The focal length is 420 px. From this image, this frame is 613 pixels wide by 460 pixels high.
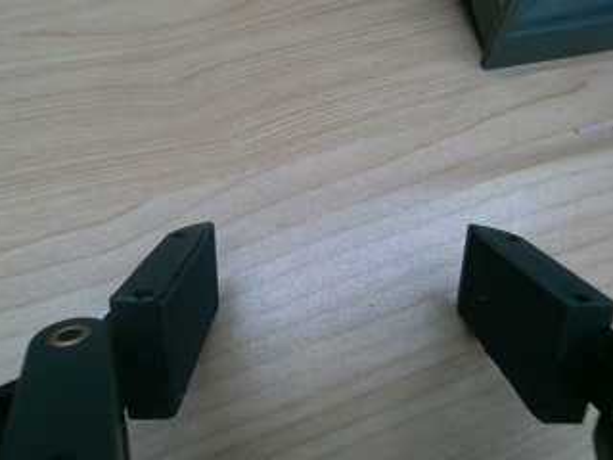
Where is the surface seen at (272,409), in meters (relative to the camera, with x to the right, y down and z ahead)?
(-0.008, 0.042, 0.097)

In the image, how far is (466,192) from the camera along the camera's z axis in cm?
12.9

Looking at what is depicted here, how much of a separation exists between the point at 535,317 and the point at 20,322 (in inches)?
4.70

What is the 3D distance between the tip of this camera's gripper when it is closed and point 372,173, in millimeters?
34

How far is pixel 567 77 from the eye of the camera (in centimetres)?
15.4

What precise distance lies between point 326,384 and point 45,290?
79 millimetres

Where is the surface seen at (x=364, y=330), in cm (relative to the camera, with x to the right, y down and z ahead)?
(1.5, 2.6, 10.7)

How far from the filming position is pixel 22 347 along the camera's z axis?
103 mm

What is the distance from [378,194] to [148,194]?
0.230 ft

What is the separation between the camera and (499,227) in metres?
0.12

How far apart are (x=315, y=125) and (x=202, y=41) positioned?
6.1 centimetres

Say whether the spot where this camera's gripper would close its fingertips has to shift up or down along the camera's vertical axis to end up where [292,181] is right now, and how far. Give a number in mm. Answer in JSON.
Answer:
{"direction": "up", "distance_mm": 23}

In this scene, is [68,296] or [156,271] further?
[68,296]

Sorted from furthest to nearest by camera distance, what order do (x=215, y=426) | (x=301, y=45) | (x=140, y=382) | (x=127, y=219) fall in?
(x=301, y=45)
(x=127, y=219)
(x=215, y=426)
(x=140, y=382)

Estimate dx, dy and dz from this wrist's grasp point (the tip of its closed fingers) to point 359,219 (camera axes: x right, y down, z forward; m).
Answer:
(0.008, -0.011, 0.010)

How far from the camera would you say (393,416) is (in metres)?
0.10

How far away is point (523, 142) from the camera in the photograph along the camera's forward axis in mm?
139

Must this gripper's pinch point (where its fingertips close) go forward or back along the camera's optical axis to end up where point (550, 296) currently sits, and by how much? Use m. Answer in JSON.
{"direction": "back", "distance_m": 0.045}

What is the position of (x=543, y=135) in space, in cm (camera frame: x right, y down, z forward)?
(7.9, -3.2, 14.0)

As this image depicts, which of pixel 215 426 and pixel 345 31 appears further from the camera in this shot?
pixel 345 31

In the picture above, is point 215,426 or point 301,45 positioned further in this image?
point 301,45

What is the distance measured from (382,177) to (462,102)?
0.149ft

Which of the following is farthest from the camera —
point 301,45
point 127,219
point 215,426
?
point 301,45

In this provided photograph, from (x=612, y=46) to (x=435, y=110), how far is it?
0.08 m

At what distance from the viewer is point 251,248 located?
0.12 meters

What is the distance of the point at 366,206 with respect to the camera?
12.5cm

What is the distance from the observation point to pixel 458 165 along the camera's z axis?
0.438 ft
